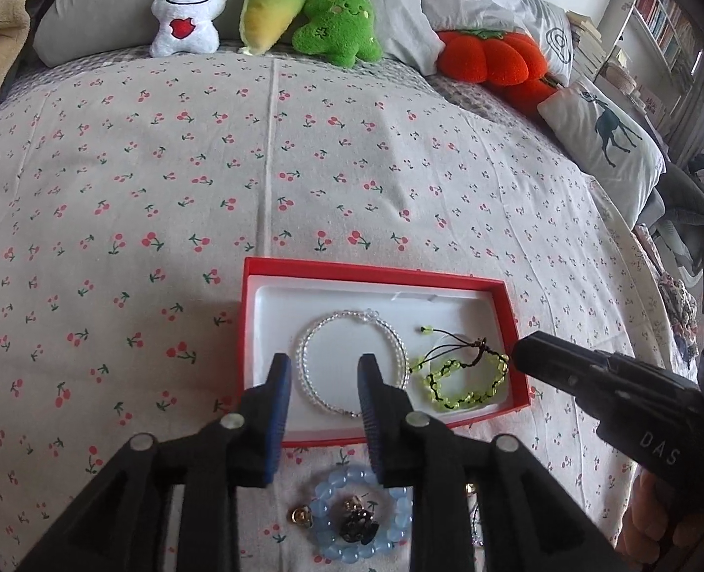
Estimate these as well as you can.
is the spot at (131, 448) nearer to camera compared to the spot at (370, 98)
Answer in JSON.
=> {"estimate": true}
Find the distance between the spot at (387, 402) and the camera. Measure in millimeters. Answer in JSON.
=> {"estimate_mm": 90}
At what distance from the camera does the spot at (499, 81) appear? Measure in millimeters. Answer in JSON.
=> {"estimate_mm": 560}
